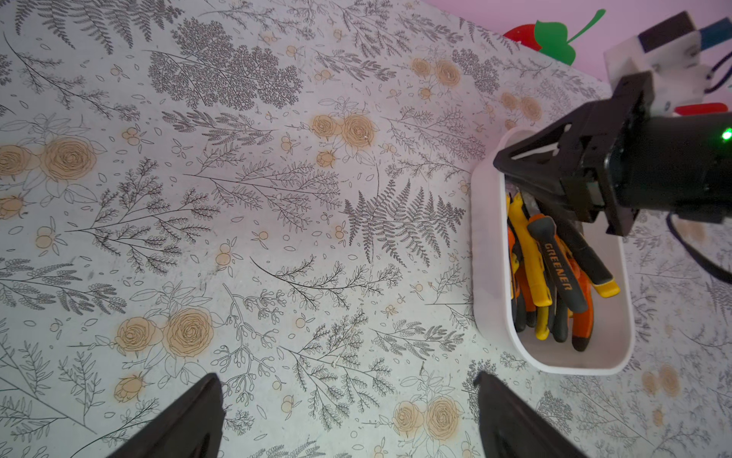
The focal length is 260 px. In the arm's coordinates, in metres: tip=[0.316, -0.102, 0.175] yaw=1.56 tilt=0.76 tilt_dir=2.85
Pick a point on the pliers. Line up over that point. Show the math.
Pliers: at (554, 273)
Where the gripper would land: (314, 336)
Offset right in the image ≈ 0.234 m
Offset up in the image ≈ 0.058 m
Image right, in the arm's axes = (cos(yaw), sin(yaw)) = (cos(1.56), sin(1.56)) = (0.011, 1.000)
Image up, in the arm's axes = (-sin(yaw), cos(yaw)) = (-1.000, 0.011)
Move = offset right × image right + offset up × image up = 0.234 × (0.011, 1.000) + 0.058 × (-1.000, 0.011) = (-0.055, 0.235) m
Target = tip + move = (0.316, -0.102) + (-0.055, 0.235) = (0.261, 0.133) m
Distance to move = √((-0.055)² + 0.235²) = 0.241 m
Lined up to begin with (within 0.02 m)? 0.241 ≥ 0.02, so no
